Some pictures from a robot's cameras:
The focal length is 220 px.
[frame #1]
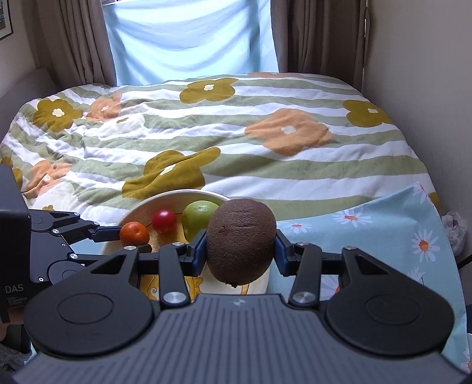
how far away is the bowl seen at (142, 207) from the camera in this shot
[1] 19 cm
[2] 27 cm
[2]
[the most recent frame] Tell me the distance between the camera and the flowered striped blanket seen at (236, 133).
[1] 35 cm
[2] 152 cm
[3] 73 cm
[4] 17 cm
[3]
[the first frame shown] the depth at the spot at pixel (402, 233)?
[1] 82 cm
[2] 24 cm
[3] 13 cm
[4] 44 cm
[2]
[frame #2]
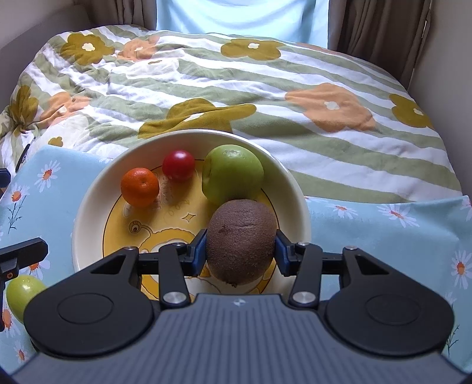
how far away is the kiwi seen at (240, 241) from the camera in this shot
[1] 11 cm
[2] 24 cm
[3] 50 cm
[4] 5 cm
[1]
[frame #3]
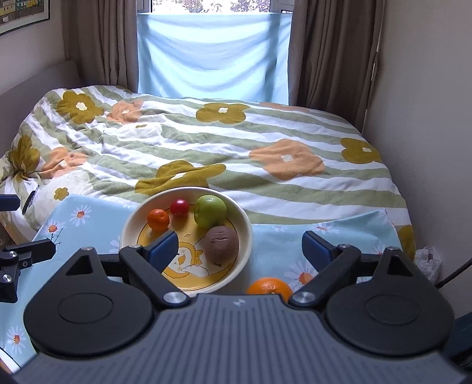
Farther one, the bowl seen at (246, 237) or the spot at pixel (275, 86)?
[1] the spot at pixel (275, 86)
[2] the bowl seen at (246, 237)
[1]
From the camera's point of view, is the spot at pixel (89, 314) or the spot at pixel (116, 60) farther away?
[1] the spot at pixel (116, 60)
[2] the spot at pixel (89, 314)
[1]
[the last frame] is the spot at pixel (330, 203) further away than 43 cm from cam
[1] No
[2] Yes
[2]
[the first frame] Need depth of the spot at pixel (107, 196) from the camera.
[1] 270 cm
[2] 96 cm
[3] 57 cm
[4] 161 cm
[3]
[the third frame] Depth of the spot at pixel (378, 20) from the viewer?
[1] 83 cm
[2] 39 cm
[1]
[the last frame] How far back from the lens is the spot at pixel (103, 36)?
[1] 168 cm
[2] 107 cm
[2]
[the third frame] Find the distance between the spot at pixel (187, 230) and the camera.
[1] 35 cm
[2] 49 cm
[1]
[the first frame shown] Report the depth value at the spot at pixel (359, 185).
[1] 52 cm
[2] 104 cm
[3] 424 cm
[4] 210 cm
[1]
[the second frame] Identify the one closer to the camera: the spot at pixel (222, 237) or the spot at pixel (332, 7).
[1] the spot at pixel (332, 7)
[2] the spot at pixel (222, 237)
[2]
